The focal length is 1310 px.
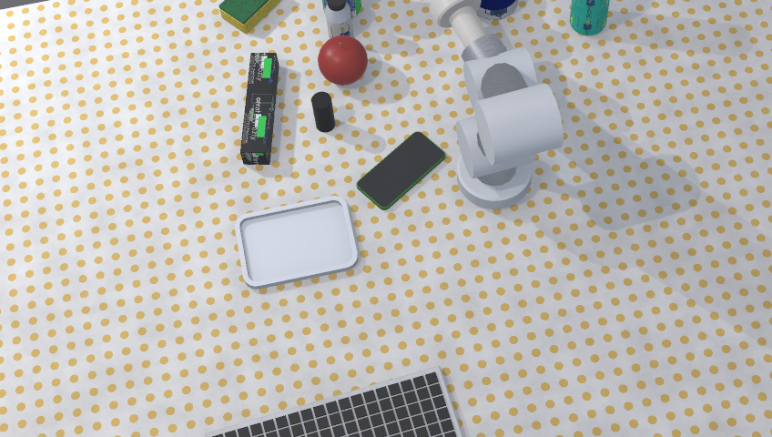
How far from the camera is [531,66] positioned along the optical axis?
6.810ft

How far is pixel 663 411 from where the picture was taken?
74.74 inches

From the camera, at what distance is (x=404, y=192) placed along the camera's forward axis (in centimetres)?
208.6

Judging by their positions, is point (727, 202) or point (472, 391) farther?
point (727, 202)

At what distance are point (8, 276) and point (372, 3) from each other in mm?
766

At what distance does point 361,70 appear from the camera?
2.157 meters

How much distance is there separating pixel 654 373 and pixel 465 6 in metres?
0.668

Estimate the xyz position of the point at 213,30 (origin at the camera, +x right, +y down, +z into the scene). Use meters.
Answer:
(-0.298, -0.325, 2.266)

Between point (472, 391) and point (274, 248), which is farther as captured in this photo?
point (274, 248)

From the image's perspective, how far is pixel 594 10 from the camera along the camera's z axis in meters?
2.150

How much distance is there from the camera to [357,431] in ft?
6.208

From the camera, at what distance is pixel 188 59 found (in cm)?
224.0

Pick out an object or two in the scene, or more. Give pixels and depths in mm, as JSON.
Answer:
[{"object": "phone", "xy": [401, 170], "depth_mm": 2104}, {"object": "cylinder", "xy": [323, 112], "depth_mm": 2102}]

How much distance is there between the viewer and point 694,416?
1.892 metres

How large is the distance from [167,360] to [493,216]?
21.77 inches

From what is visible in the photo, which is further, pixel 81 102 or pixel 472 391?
pixel 81 102

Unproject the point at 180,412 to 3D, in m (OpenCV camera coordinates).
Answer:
(-0.304, 0.287, 1.938)

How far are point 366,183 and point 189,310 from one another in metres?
0.345
